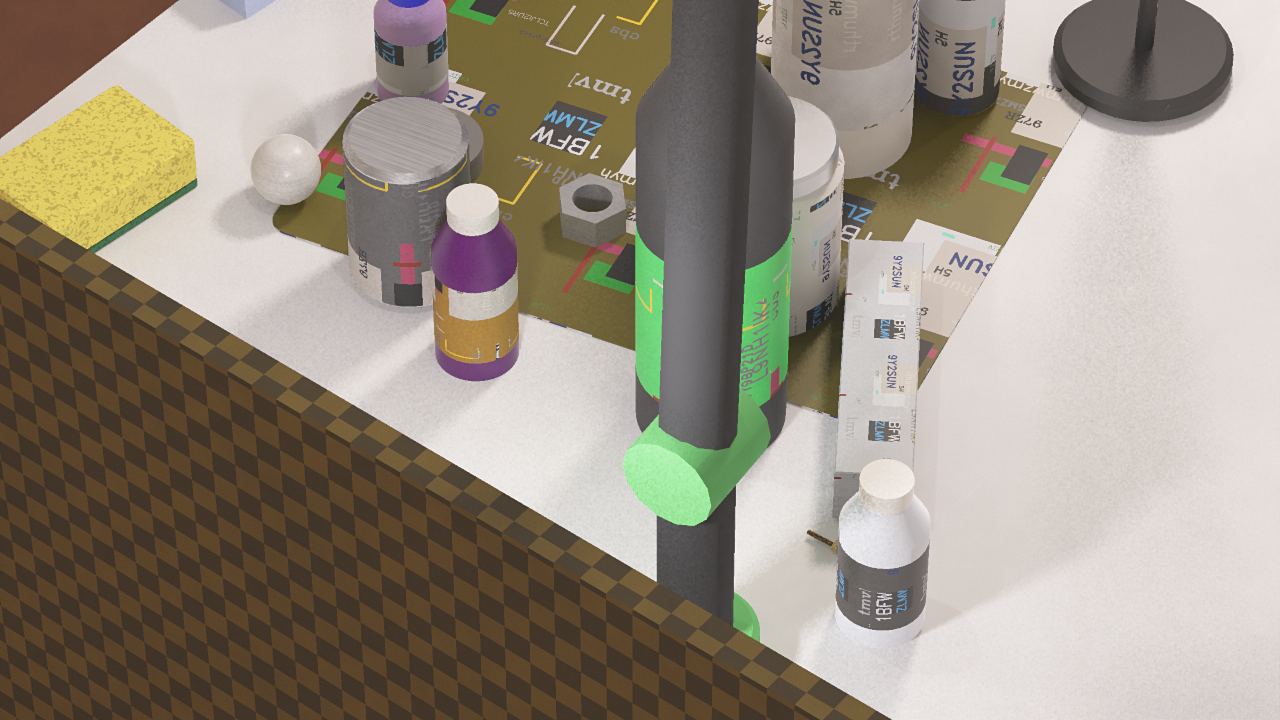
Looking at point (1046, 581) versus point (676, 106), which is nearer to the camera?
point (676, 106)

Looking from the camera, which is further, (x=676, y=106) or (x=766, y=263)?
(x=766, y=263)

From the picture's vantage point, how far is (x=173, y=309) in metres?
2.405

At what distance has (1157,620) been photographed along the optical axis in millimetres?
2788

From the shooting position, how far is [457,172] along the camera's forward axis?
2.898 metres

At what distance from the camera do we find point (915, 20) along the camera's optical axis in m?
2.986

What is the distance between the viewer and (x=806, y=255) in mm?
2892

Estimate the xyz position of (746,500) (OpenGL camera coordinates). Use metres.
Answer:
(0.061, -0.081, -2.852)

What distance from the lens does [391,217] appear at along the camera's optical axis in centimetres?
290.3

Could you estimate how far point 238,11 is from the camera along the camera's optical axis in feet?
10.320

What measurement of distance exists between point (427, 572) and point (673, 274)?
24.5cm

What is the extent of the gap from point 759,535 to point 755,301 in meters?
0.142

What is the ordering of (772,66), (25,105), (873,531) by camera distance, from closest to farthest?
(873,531) < (772,66) < (25,105)

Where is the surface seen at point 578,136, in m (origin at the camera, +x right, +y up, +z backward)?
(-0.038, 0.138, -3.066)

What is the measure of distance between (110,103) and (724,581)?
1.878 ft

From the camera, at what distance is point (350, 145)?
114.12 inches

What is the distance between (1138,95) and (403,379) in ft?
1.645
